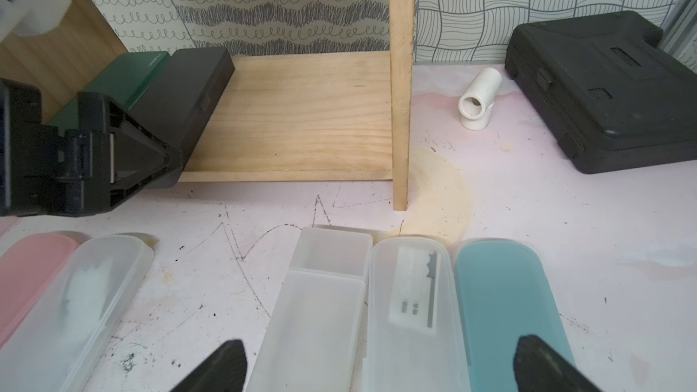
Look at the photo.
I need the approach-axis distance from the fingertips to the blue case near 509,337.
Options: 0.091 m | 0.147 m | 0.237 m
0.091 m

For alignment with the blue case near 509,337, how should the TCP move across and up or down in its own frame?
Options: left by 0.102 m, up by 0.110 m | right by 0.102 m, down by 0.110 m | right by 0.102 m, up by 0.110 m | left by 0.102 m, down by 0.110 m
right by 0.102 m, down by 0.110 m

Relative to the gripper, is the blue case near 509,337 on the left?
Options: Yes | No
No

